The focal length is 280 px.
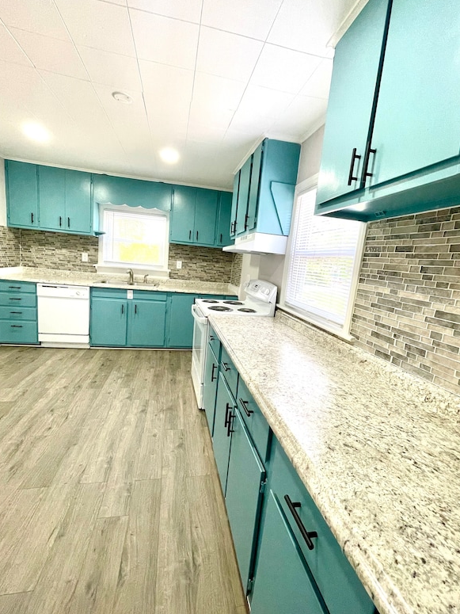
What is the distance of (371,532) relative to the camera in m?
0.47

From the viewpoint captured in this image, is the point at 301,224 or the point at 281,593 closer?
the point at 281,593

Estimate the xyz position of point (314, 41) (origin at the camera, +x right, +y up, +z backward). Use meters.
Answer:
(0.40, 1.26, -1.31)

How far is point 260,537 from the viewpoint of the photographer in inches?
37.8

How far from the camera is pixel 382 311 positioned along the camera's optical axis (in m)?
1.29

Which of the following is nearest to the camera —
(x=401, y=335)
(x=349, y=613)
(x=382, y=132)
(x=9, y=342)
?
(x=349, y=613)

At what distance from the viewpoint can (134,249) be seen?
14.1 feet

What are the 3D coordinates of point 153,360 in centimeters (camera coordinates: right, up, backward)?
(-99, -70, -362)

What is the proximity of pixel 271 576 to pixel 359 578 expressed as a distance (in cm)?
53

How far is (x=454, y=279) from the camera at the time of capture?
0.97m

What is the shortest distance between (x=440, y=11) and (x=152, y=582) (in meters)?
2.19

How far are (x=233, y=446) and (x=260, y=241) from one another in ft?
5.52

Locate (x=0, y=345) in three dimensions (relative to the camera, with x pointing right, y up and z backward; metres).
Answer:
(-3.00, -0.50, -3.61)

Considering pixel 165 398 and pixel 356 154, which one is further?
pixel 165 398

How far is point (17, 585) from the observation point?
1100mm

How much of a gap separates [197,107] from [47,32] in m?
0.91

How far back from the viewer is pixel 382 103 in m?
0.94

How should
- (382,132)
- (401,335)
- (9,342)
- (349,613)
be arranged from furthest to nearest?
(9,342) → (401,335) → (382,132) → (349,613)

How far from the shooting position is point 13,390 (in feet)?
8.36

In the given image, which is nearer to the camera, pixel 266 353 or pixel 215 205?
pixel 266 353

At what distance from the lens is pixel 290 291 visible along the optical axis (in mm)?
2412

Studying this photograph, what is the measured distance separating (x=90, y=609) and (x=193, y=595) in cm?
39

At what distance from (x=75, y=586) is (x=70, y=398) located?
1655 millimetres
